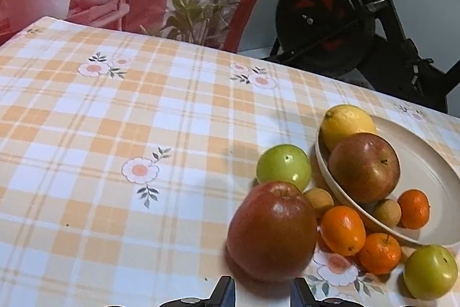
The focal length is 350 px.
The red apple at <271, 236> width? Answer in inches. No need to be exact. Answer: Approx. 2 in.
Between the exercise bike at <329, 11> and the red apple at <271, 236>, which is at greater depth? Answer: The exercise bike.
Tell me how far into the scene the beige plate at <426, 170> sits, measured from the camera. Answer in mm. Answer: Approx. 400 mm.
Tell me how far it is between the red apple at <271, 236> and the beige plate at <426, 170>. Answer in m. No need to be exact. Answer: Approx. 0.28 m.
